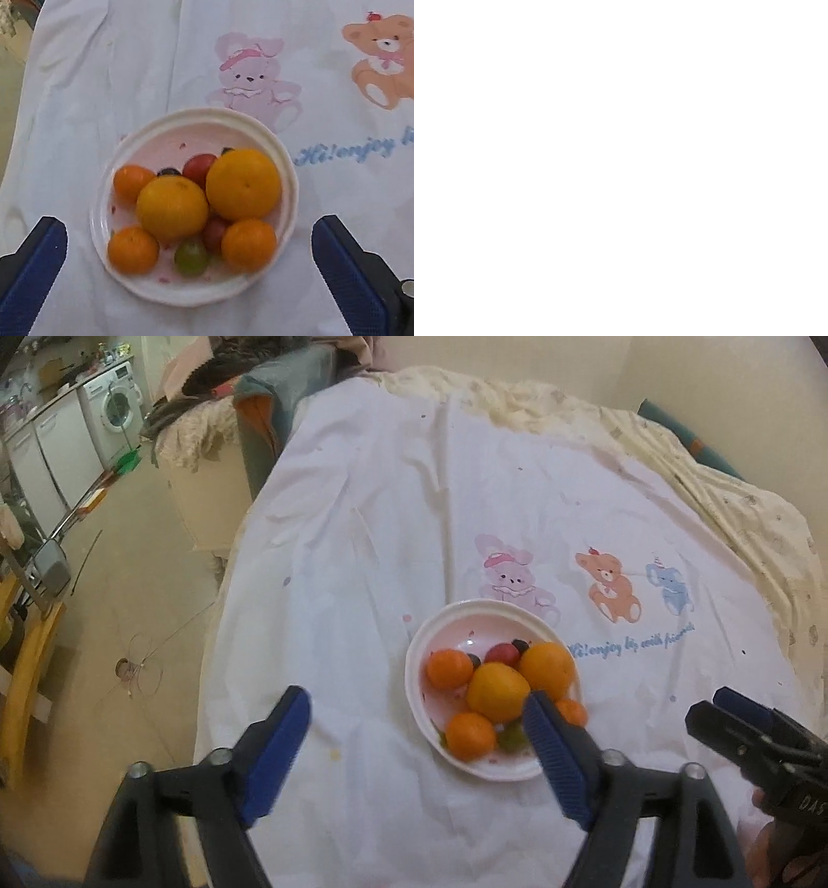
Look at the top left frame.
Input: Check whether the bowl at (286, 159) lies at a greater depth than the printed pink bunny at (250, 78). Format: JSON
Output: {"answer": false}
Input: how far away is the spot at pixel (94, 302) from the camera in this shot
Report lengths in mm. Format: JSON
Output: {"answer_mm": 295}
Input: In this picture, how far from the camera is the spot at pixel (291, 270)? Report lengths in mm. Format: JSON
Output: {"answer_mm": 268}
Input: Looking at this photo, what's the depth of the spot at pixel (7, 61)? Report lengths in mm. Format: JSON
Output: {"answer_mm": 1669}
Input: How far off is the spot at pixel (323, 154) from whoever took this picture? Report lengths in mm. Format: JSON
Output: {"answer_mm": 309}
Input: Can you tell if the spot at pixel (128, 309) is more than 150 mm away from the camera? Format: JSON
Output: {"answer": true}
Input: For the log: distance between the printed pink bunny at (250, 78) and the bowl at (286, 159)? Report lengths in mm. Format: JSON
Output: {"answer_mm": 124}
